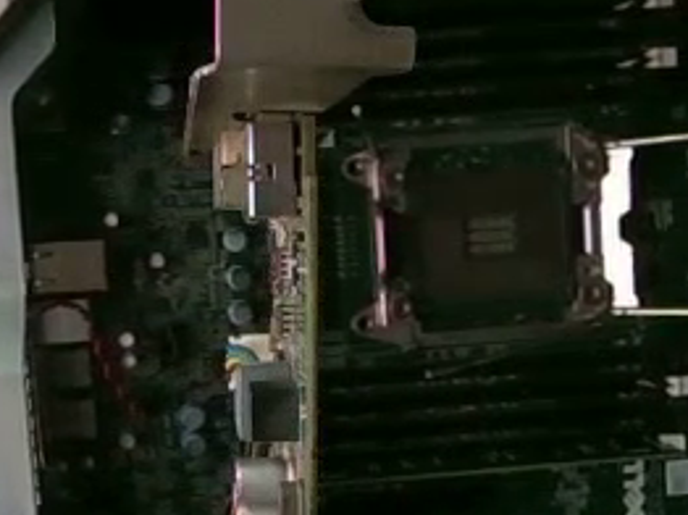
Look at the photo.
How far should the jaws open to grab the CPU socket? [cm] No need to be exact.
Answer: 8 cm.
Can you tell how far the CPU socket is from the camera? [cm] No need to be exact.
Answer: 37 cm.
